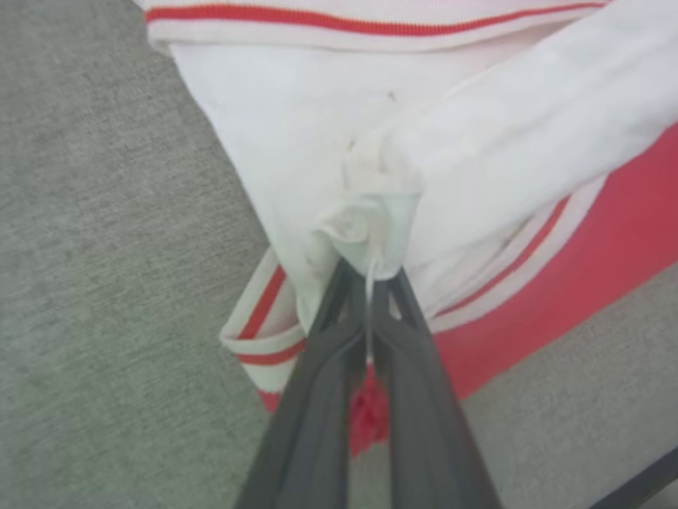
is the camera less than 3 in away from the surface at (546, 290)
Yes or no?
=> No
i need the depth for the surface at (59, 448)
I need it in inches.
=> Seen from the camera, the surface at (59, 448) lies at a depth of 4.7 in.
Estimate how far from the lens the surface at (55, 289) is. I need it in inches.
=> The range from the camera to the surface at (55, 289) is 4.8 in.
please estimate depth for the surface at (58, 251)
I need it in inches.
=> In camera coordinates, the surface at (58, 251) has a depth of 4.9 in.
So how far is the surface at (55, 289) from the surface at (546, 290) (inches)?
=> Measured point to point, the surface at (55, 289) and the surface at (546, 290) are 5.7 in apart.
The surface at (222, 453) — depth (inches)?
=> From where the picture was taken, the surface at (222, 453) is about 4.8 in away.
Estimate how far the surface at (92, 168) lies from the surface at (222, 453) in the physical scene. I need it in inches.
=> The 3D distance between the surface at (222, 453) and the surface at (92, 168) comes to 3.5 in.
